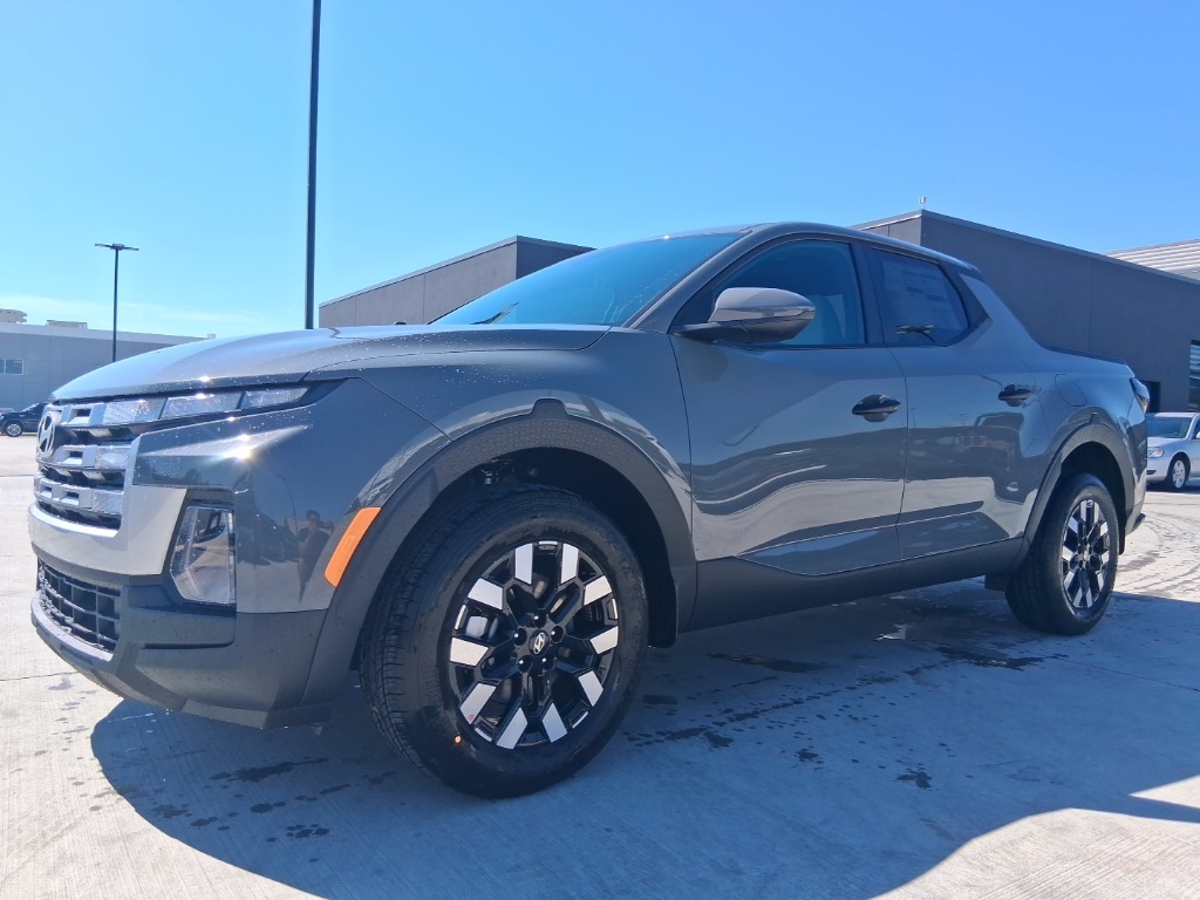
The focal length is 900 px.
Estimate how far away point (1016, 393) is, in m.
3.64
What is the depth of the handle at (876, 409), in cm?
291.8
